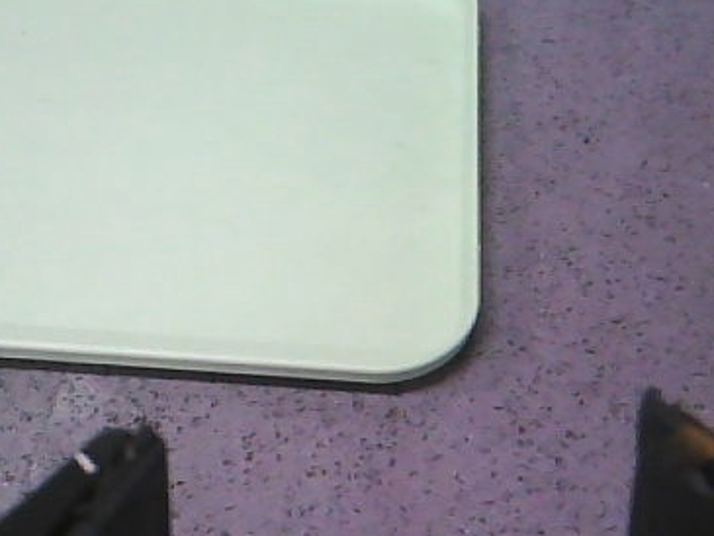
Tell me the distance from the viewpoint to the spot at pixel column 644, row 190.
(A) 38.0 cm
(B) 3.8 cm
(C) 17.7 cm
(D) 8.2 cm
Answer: A
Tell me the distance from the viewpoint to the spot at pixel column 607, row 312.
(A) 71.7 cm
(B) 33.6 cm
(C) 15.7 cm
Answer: B
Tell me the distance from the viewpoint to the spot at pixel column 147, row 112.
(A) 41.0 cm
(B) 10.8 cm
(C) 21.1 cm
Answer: A
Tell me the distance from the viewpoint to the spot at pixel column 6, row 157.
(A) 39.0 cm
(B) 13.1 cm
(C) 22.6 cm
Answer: A
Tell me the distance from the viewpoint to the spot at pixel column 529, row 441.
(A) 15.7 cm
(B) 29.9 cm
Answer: B
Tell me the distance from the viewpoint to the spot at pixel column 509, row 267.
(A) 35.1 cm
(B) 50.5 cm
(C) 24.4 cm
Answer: A
